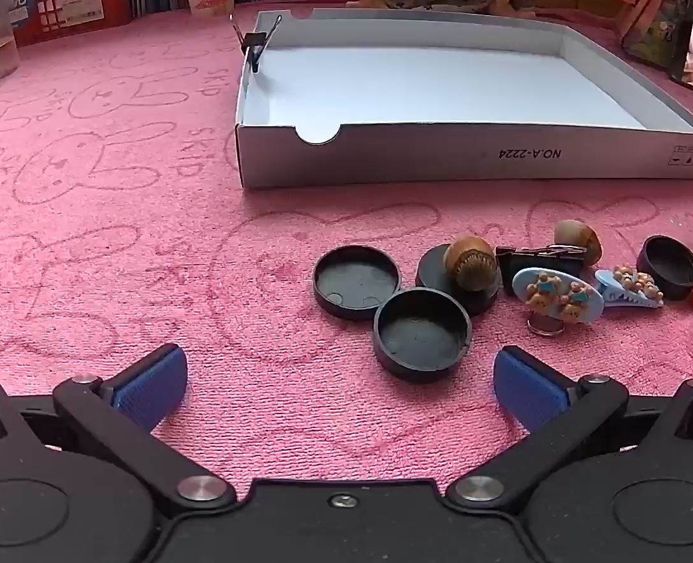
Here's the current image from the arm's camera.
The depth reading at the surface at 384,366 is 15.9 cm.
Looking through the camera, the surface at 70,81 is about 35.2 cm away.
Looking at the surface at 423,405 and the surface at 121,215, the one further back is the surface at 121,215.
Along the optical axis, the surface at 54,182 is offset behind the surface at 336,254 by 4.5 cm.
